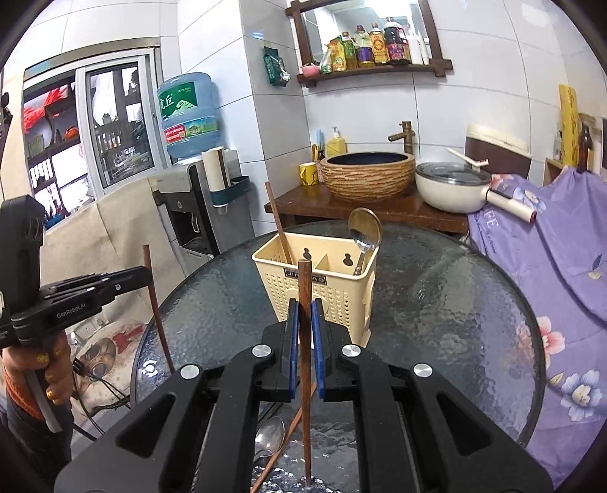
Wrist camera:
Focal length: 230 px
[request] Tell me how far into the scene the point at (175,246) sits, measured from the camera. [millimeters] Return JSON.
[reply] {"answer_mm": 1142}
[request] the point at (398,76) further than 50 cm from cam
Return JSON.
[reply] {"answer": true}
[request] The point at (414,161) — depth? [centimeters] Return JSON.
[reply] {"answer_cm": 77.1}
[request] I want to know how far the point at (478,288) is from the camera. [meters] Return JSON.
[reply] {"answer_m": 0.362}
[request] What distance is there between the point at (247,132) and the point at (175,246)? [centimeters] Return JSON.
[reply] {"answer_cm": 71.2}
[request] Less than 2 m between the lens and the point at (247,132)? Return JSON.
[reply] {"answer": true}
